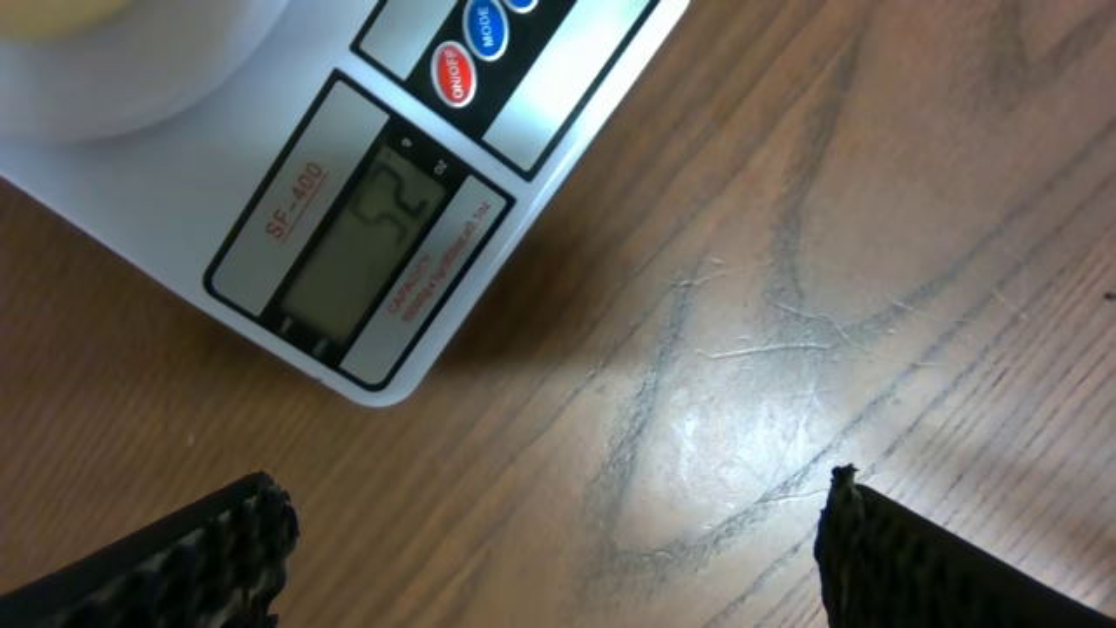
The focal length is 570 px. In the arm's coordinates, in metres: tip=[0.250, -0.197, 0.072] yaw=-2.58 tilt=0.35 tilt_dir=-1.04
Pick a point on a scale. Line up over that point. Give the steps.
Scale: at (326, 201)
Where the gripper would land: (555, 393)
Offset right in the picture ~ -0.060 m
Offset up in the picture ~ 0.057 m
Picture right, in the arm's axes = (cos(yaw), sin(yaw)) = (cos(-2.58), sin(-2.58)) = (-0.846, -0.533)
Picture up, in the arm's axes = (-sin(yaw), cos(yaw)) = (0.533, -0.846)
Move = offset right * picture right + offset up * picture up = -0.060 * (-0.846, -0.533) + 0.057 * (0.533, -0.846) = (0.081, -0.016) m
Goal = tip + move = (0.250, -0.197) + (0.081, -0.016) = (0.331, -0.213) m
Length of the move = sqrt(0.081**2 + (-0.016)**2) = 0.083 m
Lined up already (within 0.02 m)? 0.083 >= 0.02, so no
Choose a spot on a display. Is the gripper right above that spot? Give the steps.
Display: at (389, 211)
Where the gripper would land: (555, 393)
Offset right in the picture ~ -0.045 m
Offset up in the picture ~ 0.054 m
Picture right, in the arm's axes = (cos(yaw), sin(yaw)) = (cos(-2.58), sin(-2.58)) = (-0.846, -0.533)
Picture up, in the arm's axes = (-sin(yaw), cos(yaw)) = (0.533, -0.846)
Move = offset right * picture right + offset up * picture up = -0.045 * (-0.846, -0.533) + 0.054 * (0.533, -0.846) = (0.067, -0.022) m
Goal = tip + move = (0.250, -0.197) + (0.067, -0.022) = (0.317, -0.219) m
Length of the move = sqrt(0.067**2 + (-0.022)**2) = 0.071 m
Lined up (within 0.02 m)? 0.071 >= 0.02, so no
